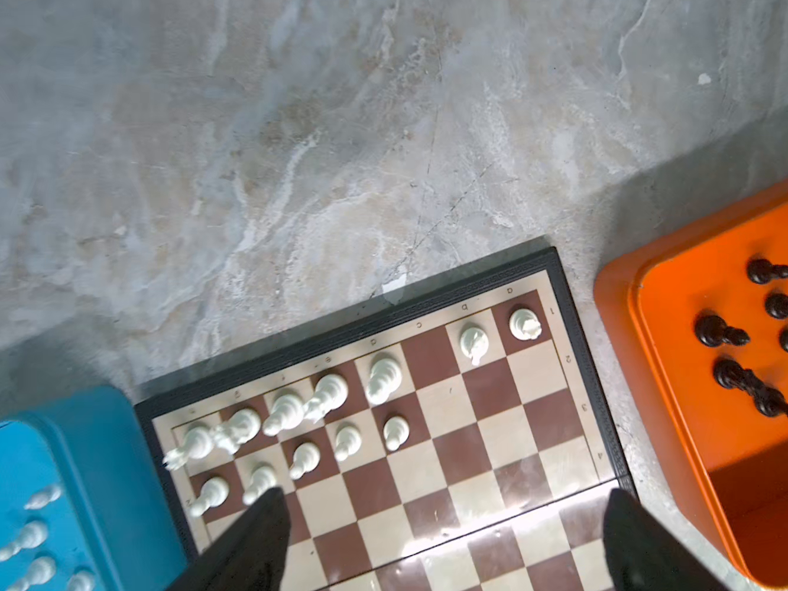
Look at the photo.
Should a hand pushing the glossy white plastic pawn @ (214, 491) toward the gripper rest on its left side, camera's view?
Yes
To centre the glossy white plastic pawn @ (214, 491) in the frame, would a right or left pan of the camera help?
Left
